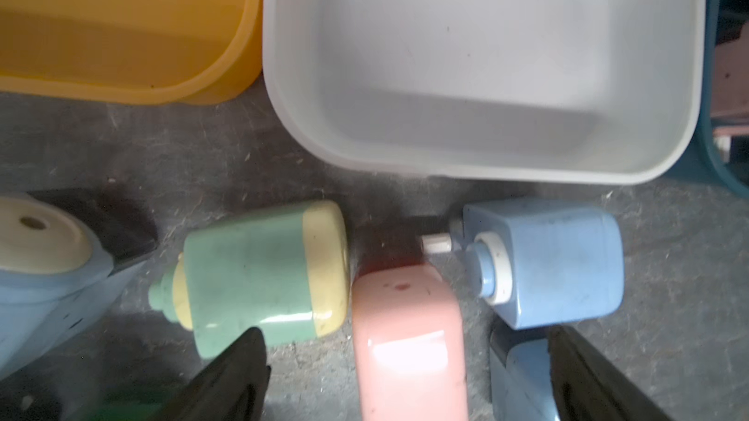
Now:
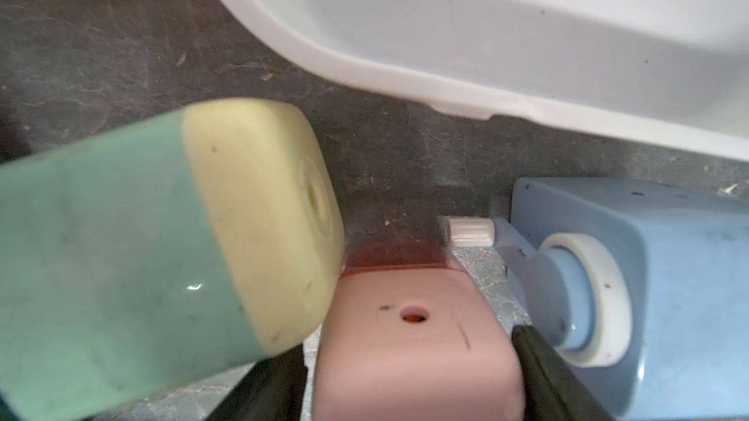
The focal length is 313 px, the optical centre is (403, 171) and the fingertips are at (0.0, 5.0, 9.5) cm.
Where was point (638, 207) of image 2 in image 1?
[515, 213]
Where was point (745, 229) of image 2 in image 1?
[561, 217]
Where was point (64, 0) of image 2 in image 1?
[177, 132]
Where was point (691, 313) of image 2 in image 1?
[538, 264]
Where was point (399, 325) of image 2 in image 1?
[394, 291]
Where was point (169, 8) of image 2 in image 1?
[238, 128]
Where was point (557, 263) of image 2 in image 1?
[475, 249]
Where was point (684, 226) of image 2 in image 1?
[530, 218]
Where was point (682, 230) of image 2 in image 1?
[528, 221]
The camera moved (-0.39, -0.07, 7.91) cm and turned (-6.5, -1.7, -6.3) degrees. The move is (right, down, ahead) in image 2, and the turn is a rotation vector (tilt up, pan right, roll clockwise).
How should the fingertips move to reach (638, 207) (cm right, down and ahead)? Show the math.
Same point in image 1: (515, 213)
Lens distortion: small
With the camera's turn undone = (515, 213) rotated by (6.5, 1.7, 6.3) degrees = (521, 190)
Parallax in x = 521 - 638 = -117 px
Pixels from centre = 521 - 403 = 118 px
Depth = (focal length × move right - pixels from centre × move ahead) / parallax = (313 × (-0.39) - 118 × 7.91) / (-117) = (-122.07 - 933.38) / (-117) = -1055.45 / (-117) = 9.0 cm
Right of the camera = (x - centre x) × depth / focal length = (638 - 403) × 9.0 / 313 = 6.8 cm
Down from the camera = (y - centre y) × depth / focal length = (207 - 171) × 9.0 / 313 = 1.0 cm
From the fingertips = (right, down, depth) - fingertips = (6.8, 1.0, 9.0) - (0.0, 5.0, 9.5) = (6.8, -4.0, -0.5) cm
Between the fingers? no
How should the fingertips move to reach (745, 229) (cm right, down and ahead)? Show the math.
Same point in image 1: (561, 217)
Lens distortion: small
With the camera's turn undone = (561, 217) rotated by (6.5, 1.7, 6.3) degrees = (567, 199)
Parallax in x = 567 - 745 = -178 px
Pixels from centre = 567 - 403 = 164 px
Depth = (focal length × move right - pixels from centre × move ahead) / parallax = (313 × (-0.39) - 164 × 7.91) / (-178) = (-122.07 - 1297.24) / (-178) = -1419.31 / (-178) = 8.0 cm
Right of the camera = (x - centre x) × depth / focal length = (745 - 403) × 8.0 / 313 = 8.7 cm
Down from the camera = (y - centre y) × depth / focal length = (229 - 171) × 8.0 / 313 = 1.5 cm
From the fingertips = (right, down, depth) - fingertips = (8.7, 1.5, 8.0) - (0.0, 5.0, 9.5) = (8.7, -3.5, -1.5) cm
Between the fingers? no
